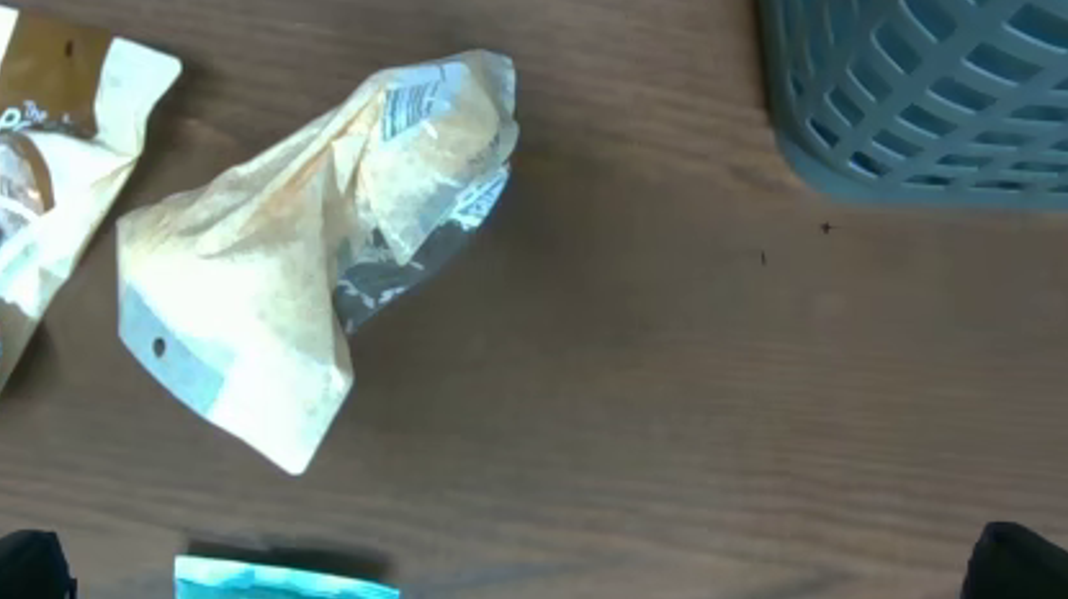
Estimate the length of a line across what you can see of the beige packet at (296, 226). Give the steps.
Real size ≈ 16.9 cm
Opposite edges: (176, 394), (410, 68)
Apparent size = √((410 − 176)² + (394 − 68)²) = 401 px
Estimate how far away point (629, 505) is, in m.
0.358
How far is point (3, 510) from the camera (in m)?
0.334
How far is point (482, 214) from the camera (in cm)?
38.8
